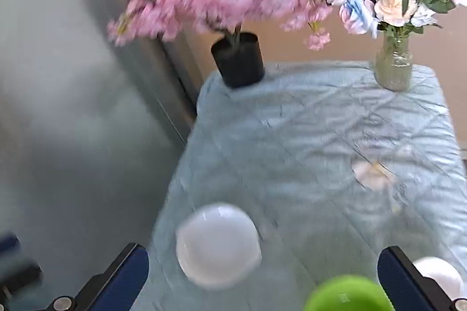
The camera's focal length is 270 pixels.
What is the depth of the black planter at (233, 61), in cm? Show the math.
Actual size: about 11.8 cm
Edge pixels: (217, 66), (261, 54)
Size in pixels = sqrt((261 - 217)^2 + (66 - 54)^2) = 46 px
Depth = focal length * actual size / size in pixels = 270 * 11.8 / 46 = 69.3 cm
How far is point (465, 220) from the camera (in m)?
0.376
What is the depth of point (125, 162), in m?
0.891
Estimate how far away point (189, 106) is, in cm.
92.4
